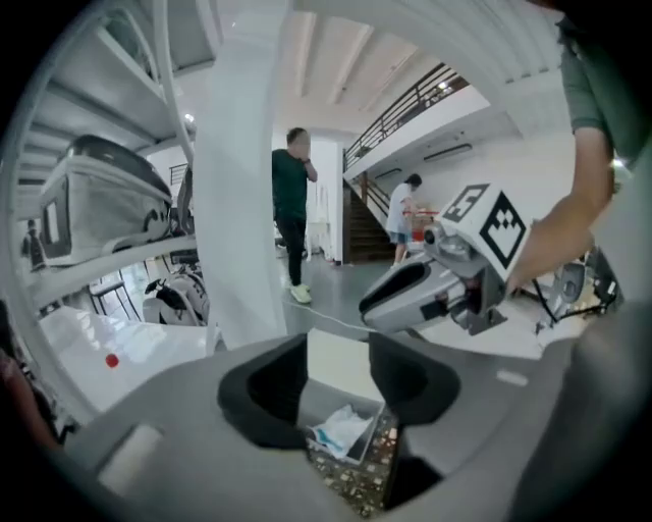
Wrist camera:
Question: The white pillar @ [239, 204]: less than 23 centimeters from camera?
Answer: No

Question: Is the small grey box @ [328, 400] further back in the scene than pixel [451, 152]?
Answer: No

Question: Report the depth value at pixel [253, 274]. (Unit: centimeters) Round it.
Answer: 45 centimeters

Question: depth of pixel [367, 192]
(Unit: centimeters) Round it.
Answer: 442 centimeters

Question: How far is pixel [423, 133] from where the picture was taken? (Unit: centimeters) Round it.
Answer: 213 centimeters

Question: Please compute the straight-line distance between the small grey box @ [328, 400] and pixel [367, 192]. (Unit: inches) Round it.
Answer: 193 inches

